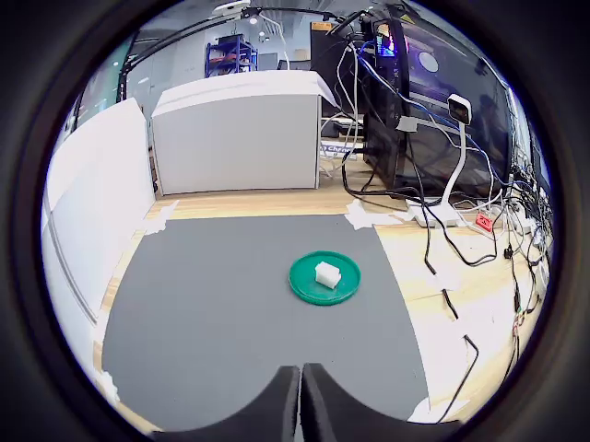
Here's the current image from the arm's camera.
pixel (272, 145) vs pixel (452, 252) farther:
pixel (272, 145)
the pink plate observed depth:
pink plate not visible
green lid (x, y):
(342, 289)
